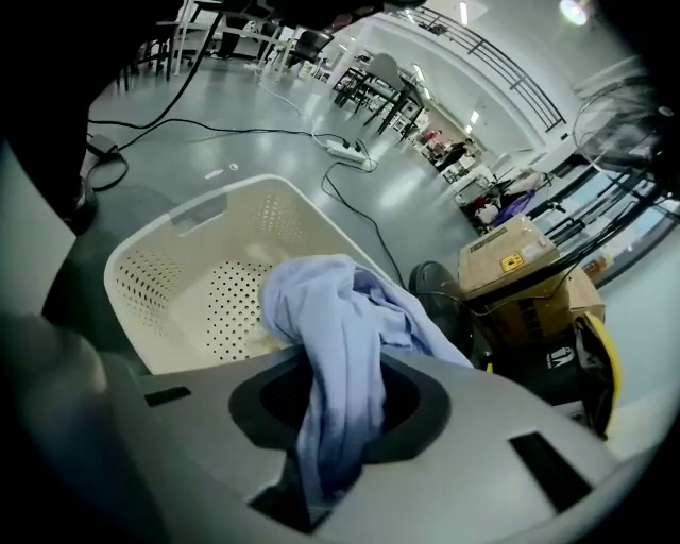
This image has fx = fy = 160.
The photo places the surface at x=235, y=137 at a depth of 40 cm.
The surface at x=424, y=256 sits 64 cm from the camera.
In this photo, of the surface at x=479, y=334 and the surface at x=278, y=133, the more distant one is the surface at x=479, y=334.
